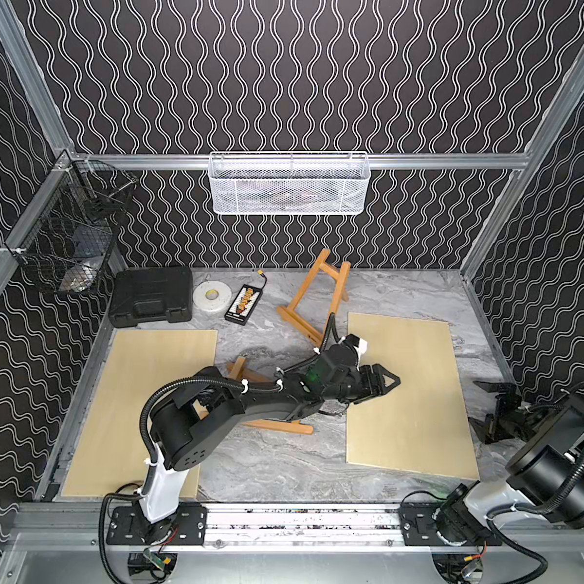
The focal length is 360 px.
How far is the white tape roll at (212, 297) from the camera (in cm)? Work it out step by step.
True size ≈ 12.5 cm
Opposite edges: (192, 297), (232, 297)
Apparent size = 232 - 192 = 40 px
Distance = focal length * true size / apparent size = 360 * 12.5 / 40 = 112.5 cm
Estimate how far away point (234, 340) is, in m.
1.058
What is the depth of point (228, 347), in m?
1.044
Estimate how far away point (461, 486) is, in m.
0.698
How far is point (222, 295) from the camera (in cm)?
115.6
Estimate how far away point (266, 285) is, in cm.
118.4
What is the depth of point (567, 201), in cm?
83.6
